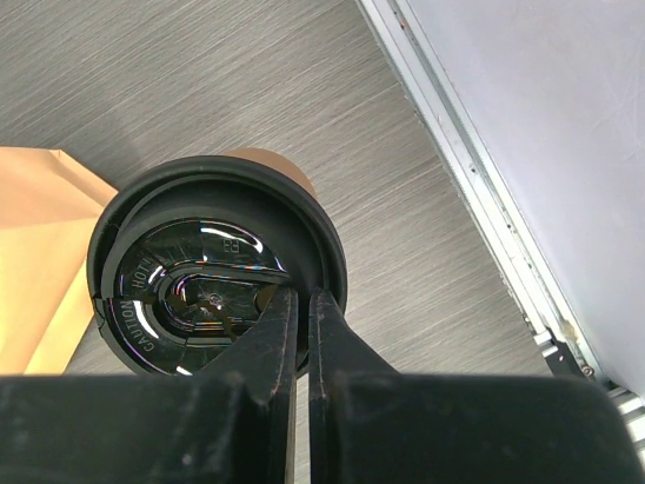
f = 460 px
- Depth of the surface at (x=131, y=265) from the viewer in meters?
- About 0.144 m.
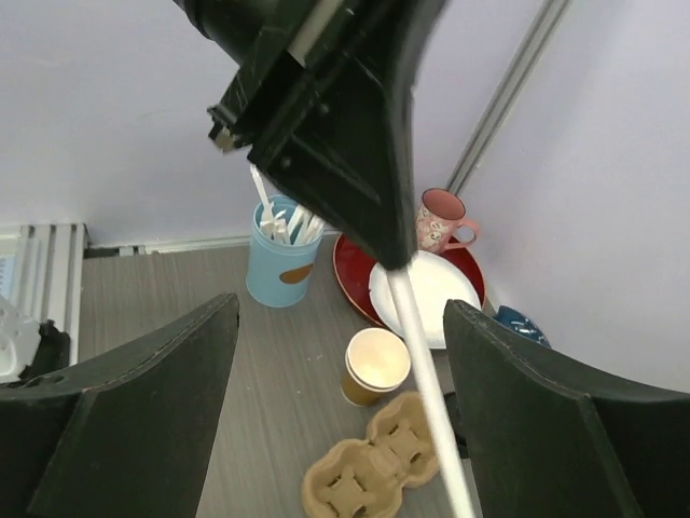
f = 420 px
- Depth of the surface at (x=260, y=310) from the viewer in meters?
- About 0.694 m.
